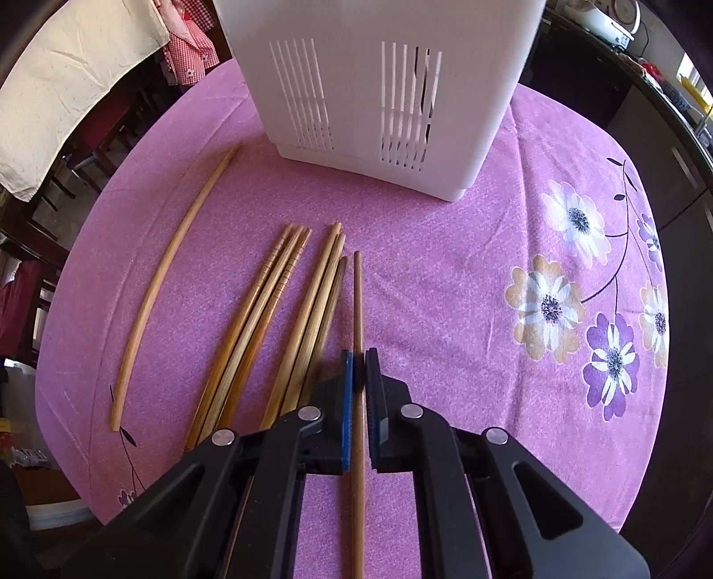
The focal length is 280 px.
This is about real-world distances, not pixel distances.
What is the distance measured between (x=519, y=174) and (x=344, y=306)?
6.30 inches

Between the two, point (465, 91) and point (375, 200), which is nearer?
point (465, 91)

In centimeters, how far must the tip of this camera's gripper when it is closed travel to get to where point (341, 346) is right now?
1.4

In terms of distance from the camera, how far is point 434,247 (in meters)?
0.148

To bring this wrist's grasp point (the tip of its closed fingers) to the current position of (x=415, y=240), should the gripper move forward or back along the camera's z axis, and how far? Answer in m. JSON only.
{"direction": "forward", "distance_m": 0.020}

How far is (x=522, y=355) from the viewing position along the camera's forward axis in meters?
0.126

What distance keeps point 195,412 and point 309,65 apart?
187mm

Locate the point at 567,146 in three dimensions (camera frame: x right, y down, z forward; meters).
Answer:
(0.204, -0.141, 0.174)

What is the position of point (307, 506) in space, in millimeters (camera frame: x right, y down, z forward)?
(-24, 109, 108)

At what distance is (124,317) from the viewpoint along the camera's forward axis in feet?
0.481

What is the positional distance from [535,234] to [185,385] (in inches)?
9.22

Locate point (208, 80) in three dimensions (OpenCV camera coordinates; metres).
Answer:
(-0.197, -0.290, 0.247)

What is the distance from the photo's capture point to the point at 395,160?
0.455 feet

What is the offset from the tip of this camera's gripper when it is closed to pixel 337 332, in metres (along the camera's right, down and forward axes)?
(-0.009, -0.017, 0.007)

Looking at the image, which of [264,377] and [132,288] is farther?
[132,288]

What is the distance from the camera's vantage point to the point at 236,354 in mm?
132

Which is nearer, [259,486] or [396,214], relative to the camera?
[259,486]

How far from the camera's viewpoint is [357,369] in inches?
4.80

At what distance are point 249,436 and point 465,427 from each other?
3.97 inches

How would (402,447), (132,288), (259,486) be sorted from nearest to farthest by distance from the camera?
(259,486), (402,447), (132,288)

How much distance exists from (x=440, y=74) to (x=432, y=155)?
49 millimetres

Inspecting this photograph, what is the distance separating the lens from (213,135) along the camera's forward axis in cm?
19.6

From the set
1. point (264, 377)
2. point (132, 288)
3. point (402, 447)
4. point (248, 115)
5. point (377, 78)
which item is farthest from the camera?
point (248, 115)

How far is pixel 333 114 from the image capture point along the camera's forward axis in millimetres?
120

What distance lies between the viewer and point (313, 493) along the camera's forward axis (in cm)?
11.1

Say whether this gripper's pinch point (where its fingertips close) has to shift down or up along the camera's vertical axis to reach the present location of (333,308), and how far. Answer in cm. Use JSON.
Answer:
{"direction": "up", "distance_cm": 2.9}

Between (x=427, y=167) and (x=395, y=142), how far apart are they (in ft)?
0.074
